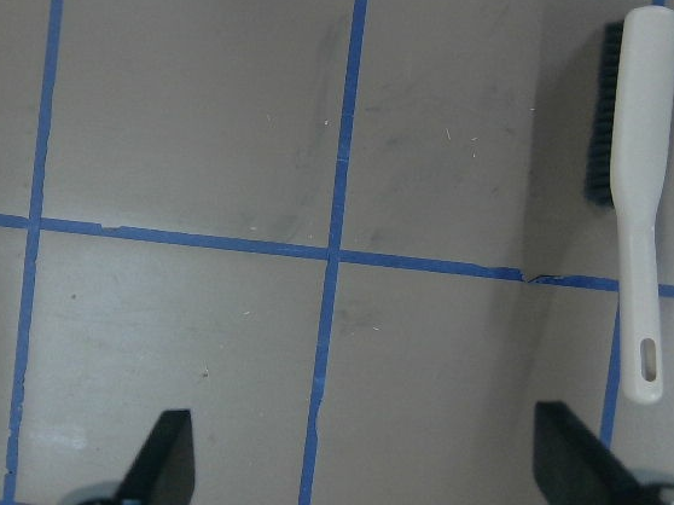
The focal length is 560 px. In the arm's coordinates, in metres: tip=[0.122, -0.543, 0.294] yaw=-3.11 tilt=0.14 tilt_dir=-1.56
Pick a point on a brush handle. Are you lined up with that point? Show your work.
Brush handle: pixel (651, 27)
Where the gripper would land: (336, 300)
Gap right in the picture ≈ 0.226 m
Gap up in the picture ≈ 0.194 m
Picture right, in the arm's axes = (cos(yaw), sin(yaw)) = (cos(-3.11), sin(-3.11)) = (-1.000, -0.032)
Picture up, in the arm's axes = (-sin(yaw), cos(yaw)) = (0.032, -1.000)
Move = gap right · picture right + gap up · picture up = 0.226 · (-1.000, -0.032) + 0.194 · (0.032, -1.000) = (-0.220, -0.201) m
Target = tip + move = (0.122, -0.543) + (-0.220, -0.201) = (-0.098, -0.744) m
Distance to move = √((-0.220)² + (-0.201)²) = 0.298 m
Lined up (within 0.02 m)? 0.298 ≥ 0.02, so no
